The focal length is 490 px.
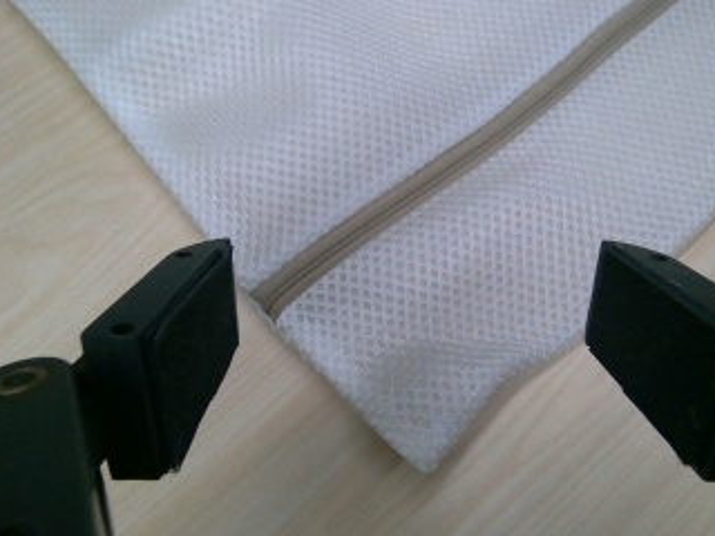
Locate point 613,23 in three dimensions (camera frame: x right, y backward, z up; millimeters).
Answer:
(111, -204, 106)

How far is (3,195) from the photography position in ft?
0.638

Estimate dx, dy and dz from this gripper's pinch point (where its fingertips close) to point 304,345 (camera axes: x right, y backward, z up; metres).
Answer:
(-0.034, -0.064, -0.026)

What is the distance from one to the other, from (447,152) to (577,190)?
53mm

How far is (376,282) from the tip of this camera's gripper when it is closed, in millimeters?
69

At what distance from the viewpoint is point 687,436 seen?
7.3cm

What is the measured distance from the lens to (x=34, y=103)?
0.204m

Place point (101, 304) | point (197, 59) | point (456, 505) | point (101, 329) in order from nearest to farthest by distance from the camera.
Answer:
point (101, 329), point (456, 505), point (101, 304), point (197, 59)

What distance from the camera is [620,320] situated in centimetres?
9.1

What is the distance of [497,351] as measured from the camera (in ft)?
0.563

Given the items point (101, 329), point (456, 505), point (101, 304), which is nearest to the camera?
point (101, 329)

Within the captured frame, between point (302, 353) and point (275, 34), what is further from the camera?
point (275, 34)

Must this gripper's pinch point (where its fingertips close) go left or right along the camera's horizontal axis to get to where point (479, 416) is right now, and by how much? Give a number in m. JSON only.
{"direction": "right", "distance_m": 0.027}

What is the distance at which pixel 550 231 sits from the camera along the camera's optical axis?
0.597 feet

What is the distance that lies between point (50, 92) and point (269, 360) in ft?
0.479

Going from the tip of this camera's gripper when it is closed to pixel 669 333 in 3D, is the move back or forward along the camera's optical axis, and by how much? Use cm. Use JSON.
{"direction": "back", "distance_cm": 3.4}

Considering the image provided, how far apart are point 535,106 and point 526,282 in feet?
0.244

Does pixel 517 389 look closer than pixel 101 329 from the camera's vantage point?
No

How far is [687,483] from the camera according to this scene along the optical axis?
15.8cm

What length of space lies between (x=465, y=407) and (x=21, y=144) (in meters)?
0.201

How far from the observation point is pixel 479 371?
17.0 centimetres

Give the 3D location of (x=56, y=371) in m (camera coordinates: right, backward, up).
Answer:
(-0.042, -0.069, -0.015)

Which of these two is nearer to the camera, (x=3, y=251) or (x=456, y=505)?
(x=456, y=505)

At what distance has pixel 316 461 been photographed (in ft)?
0.541

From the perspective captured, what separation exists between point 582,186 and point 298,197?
111 mm

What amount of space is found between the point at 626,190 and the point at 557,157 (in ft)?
0.097

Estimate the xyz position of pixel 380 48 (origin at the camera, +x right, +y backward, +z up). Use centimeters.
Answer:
(1.0, -20.6, 9.4)
